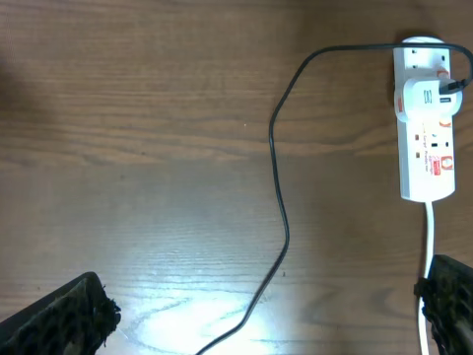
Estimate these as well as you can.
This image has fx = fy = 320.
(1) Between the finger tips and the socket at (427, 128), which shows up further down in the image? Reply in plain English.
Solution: The finger tips are further down in the image.
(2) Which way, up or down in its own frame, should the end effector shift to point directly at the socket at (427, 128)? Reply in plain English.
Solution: You'd move down.
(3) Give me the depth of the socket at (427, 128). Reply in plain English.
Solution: It's about 39.8 centimetres away.
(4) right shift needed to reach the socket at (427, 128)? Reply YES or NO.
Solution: YES
